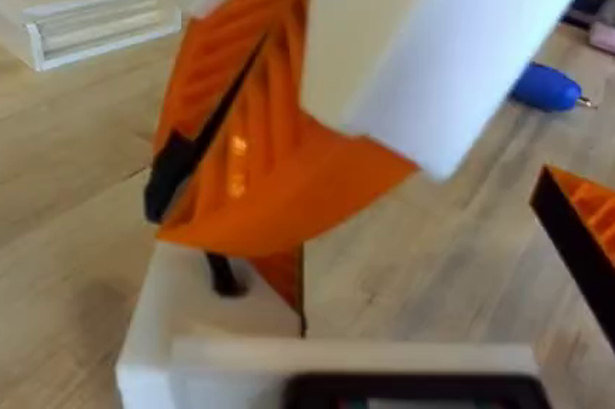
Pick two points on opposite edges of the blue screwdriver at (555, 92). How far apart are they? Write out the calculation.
Physical span ≈ 4.4 cm
Edges: (548, 110), (563, 73)
Apparent span = √((563 − 548)² + (110 − 73)²) = 40 px
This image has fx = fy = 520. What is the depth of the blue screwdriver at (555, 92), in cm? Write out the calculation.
Depth = focal length × physical span ÷ apparent span = 520 × 4.4 ÷ 40 = 57.2 cm
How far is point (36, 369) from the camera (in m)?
0.288
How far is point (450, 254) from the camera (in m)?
0.406
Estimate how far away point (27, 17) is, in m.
0.523
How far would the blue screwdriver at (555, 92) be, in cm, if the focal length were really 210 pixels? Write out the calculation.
Depth = focal length × physical span ÷ apparent span = 210 × 4.4 ÷ 40 = 23.1 cm
